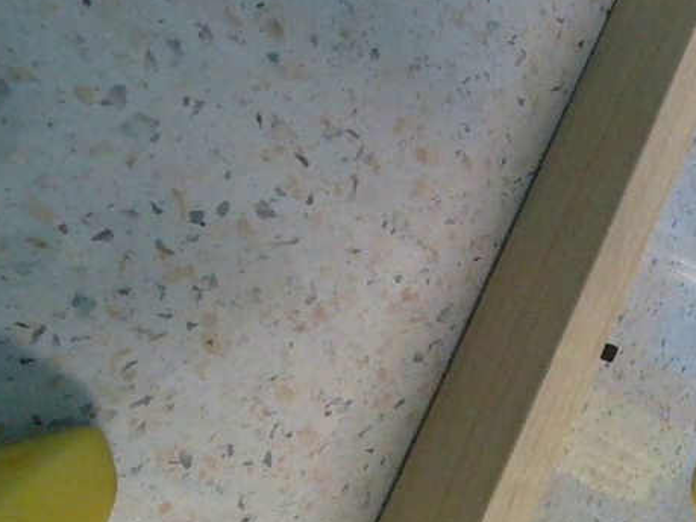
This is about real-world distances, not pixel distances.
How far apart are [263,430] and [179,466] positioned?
0.054ft

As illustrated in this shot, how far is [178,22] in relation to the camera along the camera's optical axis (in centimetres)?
9.1

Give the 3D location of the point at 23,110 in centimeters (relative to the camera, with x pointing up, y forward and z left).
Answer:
(2.1, 8.3, 4.4)

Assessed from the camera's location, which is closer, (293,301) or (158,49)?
(158,49)

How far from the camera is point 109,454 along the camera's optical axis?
98mm

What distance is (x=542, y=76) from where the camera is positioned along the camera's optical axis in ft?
0.46

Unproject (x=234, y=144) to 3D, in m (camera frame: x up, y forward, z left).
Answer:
(0.020, 0.100, 0.019)

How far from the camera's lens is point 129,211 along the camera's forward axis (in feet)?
0.31

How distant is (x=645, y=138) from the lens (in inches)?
5.09

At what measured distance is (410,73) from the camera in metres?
0.12

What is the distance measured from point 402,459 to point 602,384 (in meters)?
0.09

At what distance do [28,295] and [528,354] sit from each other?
97 mm

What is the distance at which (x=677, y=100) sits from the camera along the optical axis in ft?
0.43

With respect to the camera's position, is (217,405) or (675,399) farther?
(675,399)

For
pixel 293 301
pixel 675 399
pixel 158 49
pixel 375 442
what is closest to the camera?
pixel 158 49

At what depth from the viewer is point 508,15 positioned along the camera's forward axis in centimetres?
12.9

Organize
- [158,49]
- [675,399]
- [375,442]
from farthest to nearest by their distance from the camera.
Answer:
[675,399] → [375,442] → [158,49]

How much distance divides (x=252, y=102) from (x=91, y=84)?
0.03m

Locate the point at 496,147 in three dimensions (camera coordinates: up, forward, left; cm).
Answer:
(2.7, 13.6, -3.5)

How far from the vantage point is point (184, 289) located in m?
0.10

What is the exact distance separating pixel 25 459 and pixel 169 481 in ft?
0.10

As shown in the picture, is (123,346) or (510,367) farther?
(510,367)

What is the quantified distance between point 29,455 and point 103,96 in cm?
5.1
